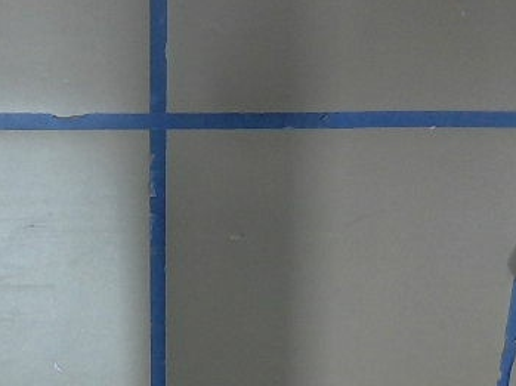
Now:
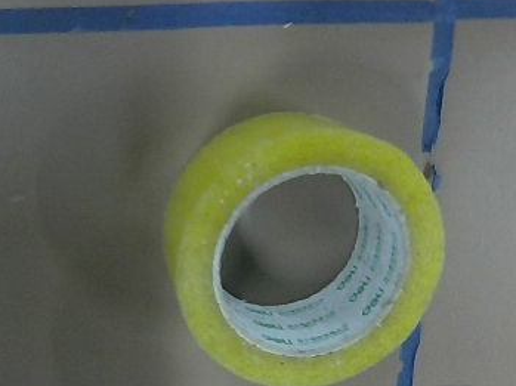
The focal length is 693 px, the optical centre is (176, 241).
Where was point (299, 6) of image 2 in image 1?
[441, 115]
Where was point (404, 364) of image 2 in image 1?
[502, 374]
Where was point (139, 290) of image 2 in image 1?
[312, 306]
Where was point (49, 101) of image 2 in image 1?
[264, 174]
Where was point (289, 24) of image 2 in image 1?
[433, 127]
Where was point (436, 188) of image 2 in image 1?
out of view
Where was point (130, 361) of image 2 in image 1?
[301, 356]
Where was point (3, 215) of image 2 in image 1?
[225, 249]
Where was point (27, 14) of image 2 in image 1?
[256, 117]
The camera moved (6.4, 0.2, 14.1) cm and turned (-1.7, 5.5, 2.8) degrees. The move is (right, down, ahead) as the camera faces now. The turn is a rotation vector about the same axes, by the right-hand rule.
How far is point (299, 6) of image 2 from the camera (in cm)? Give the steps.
Match in image 1: (441, 115)
Lens distortion: small
Corrected for the turn = (441, 115) rotated by (1.7, -5.5, -2.8) degrees = (362, 87)
Parallax in y = 87 - 6 = 81 px
Pixels from centre = 87 - 241 = -154 px
Depth = (focal length · move down - pixels from centre · move ahead) / parallax = (693 · 0.2 - (-154) · 14.1) / 81 = (138.6 - (-2171.4)) / 81 = 2310 / 81 = 28.5 cm
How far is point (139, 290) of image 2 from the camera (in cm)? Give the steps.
Match in image 1: (312, 306)
Lens distortion: small
Corrected for the turn = (312, 306) rotated by (1.7, -5.5, -2.8) degrees = (246, 280)
Parallax in x = 246 - 139 = 107 px
Pixels from centre = 246 - 176 = 70 px
Depth = (focal length · move right - pixels from centre · move ahead) / parallax = (693 · 6.4 - 70 · 14.1) / 107 = (4435.2 - 987) / 107 = 3448.2 / 107 = 32.2 cm
